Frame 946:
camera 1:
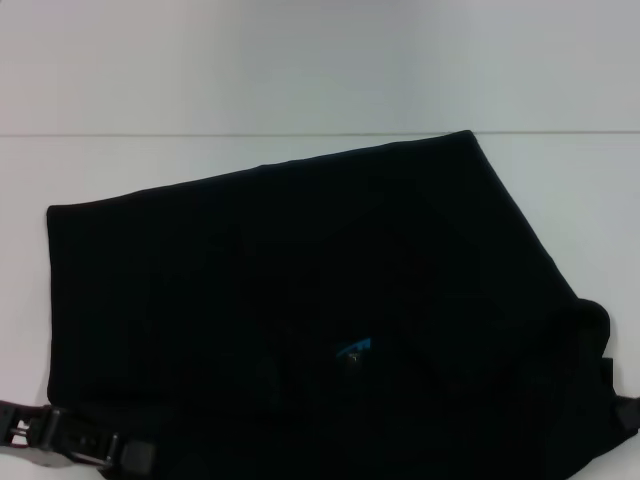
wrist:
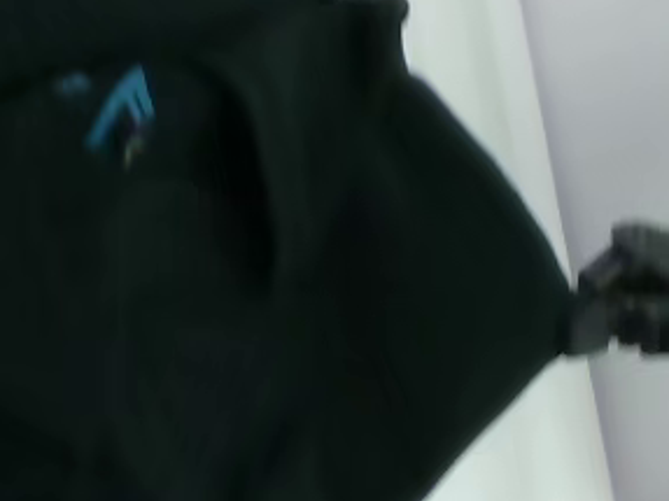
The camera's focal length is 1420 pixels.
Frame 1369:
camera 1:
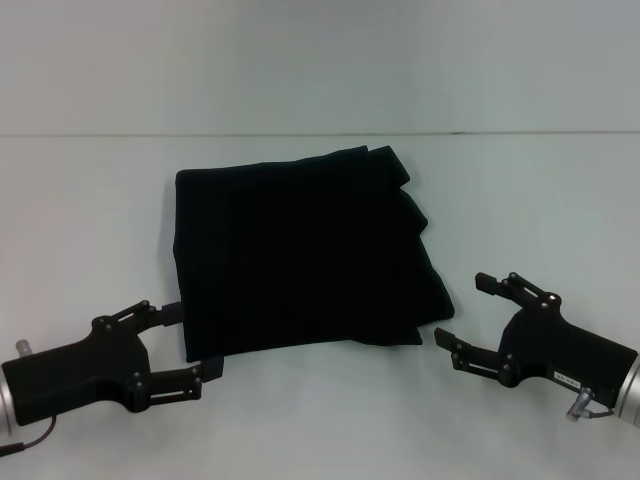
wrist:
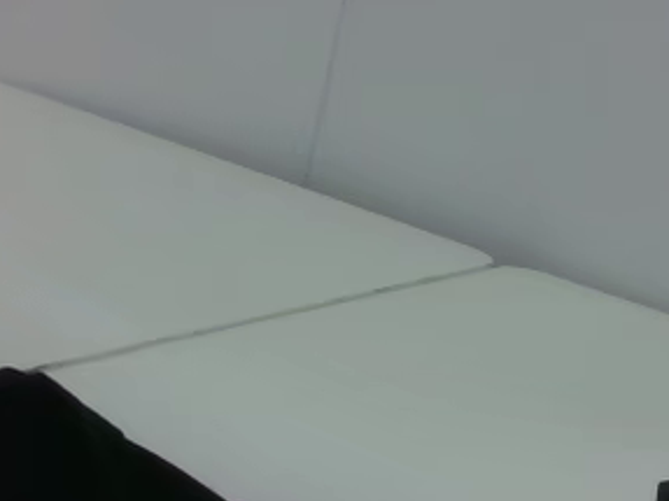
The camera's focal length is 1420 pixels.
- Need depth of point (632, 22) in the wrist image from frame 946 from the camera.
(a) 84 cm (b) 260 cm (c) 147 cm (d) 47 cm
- (a)
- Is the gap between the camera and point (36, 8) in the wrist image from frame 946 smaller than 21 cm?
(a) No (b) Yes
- (a)
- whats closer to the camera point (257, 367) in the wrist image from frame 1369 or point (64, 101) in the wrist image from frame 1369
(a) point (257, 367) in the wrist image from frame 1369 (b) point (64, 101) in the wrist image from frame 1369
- (a)
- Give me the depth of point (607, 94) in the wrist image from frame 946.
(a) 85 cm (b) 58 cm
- (a)
